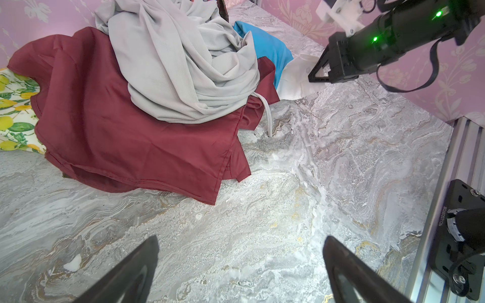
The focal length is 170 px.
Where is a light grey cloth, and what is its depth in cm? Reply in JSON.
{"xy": [187, 62], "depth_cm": 26.0}
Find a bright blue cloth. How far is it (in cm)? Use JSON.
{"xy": [270, 47], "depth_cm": 40.2}
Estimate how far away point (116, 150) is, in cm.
25.7
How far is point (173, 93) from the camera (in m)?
0.254
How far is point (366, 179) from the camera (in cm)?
34.2
